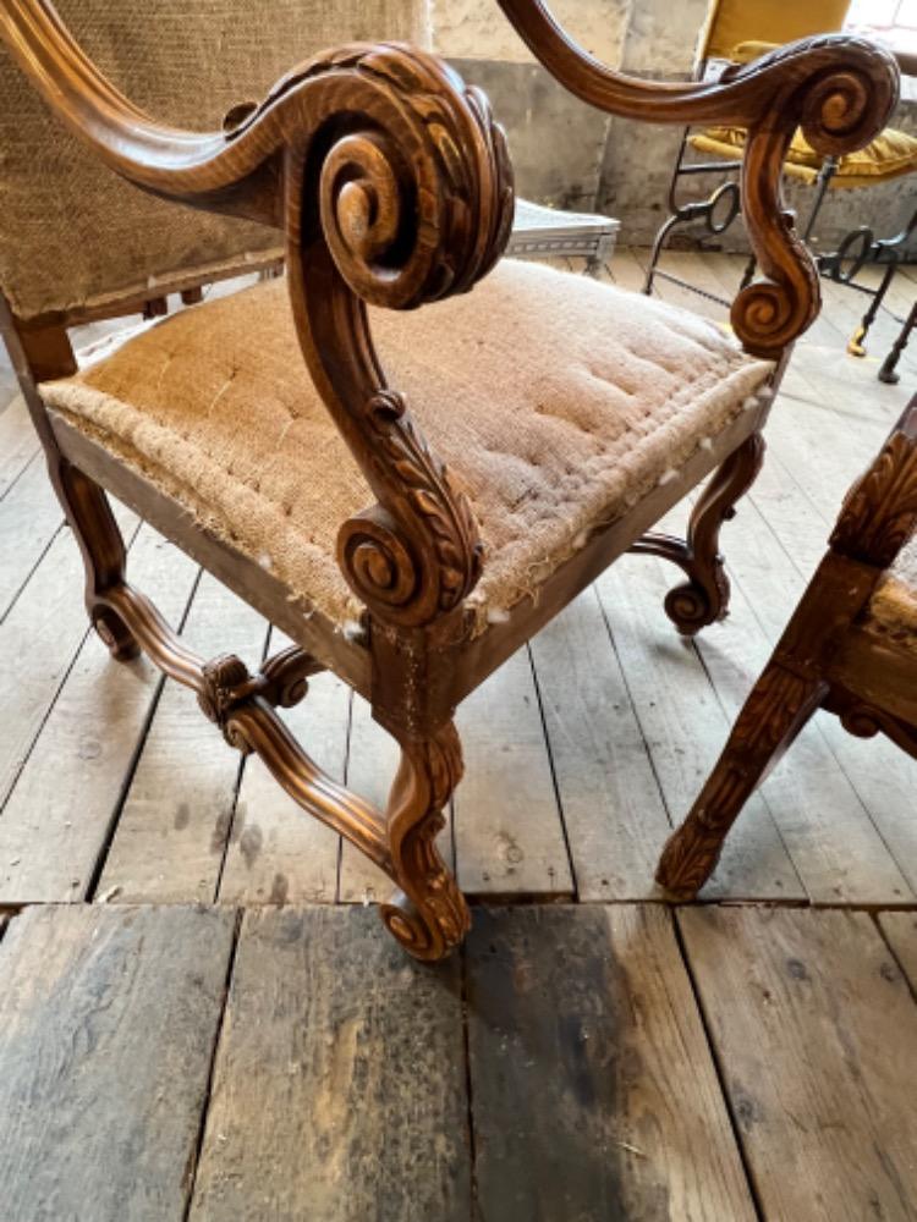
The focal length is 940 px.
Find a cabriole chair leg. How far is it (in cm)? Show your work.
Position in the image: (736, 776)
Edge pixels: (668, 891), (797, 676)
Size in the image = √((797 - 668)² + (891 - 676)²) = 251 px
Physical size ≈ 29.0 cm
Depth = focal length × physical size / size in the image = 940 × 29.0 / 251 = 108.6 cm
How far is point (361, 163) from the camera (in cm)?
56.4
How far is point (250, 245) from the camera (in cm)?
123.3
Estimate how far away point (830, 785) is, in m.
1.393
